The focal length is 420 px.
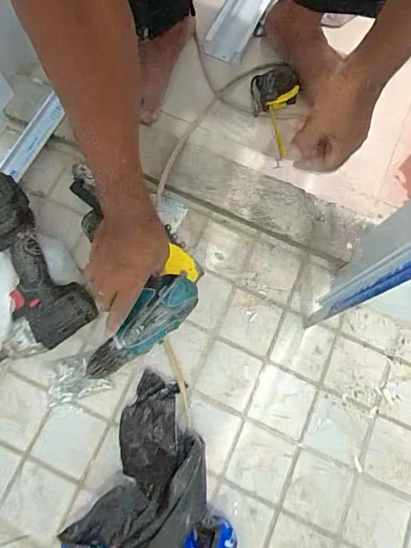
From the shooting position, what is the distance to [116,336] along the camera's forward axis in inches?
21.89

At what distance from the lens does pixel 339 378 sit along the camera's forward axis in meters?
0.639

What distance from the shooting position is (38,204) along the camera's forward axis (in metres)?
0.658

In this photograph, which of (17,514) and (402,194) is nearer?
(17,514)

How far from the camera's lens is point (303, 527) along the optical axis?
59.4cm

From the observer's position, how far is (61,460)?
59.3 cm

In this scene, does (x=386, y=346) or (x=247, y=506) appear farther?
(x=386, y=346)

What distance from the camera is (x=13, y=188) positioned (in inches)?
22.94

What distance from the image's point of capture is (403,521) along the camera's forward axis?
60.4 centimetres

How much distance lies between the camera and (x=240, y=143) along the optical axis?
2.422 ft

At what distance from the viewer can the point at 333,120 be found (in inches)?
18.44

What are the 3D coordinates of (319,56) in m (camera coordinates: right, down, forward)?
(0.202, -0.387, 0.717)

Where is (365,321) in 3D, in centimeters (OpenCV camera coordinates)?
(24.3, 6.9, 65.8)

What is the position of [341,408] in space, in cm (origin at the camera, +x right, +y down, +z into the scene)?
(19.2, 18.7, 62.8)

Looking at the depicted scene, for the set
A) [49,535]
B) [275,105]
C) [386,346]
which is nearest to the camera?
[49,535]

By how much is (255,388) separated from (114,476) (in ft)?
0.735

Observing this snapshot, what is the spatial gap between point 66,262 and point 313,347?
1.291 feet

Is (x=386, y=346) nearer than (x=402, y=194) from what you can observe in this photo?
Yes

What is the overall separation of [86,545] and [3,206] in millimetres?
443

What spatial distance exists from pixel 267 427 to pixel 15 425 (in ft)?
1.146

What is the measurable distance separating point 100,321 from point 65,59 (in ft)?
1.246

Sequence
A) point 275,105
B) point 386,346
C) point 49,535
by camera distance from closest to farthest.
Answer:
1. point 49,535
2. point 386,346
3. point 275,105

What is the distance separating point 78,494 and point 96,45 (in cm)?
54.9
